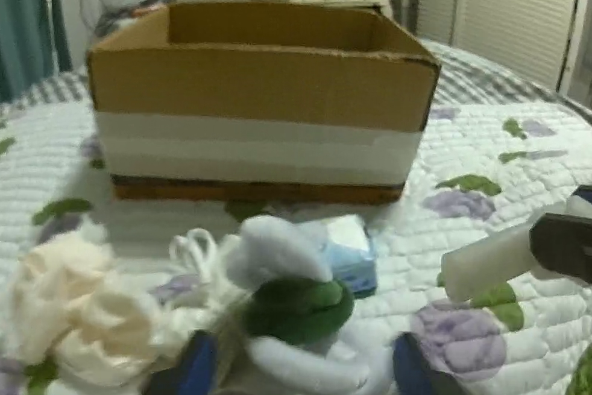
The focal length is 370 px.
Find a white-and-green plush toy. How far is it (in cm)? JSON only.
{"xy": [298, 316], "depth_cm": 11.3}
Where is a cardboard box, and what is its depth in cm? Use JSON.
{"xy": [263, 92], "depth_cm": 19.2}
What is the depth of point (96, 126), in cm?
20.2
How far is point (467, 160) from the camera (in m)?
0.292
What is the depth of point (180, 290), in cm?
18.6
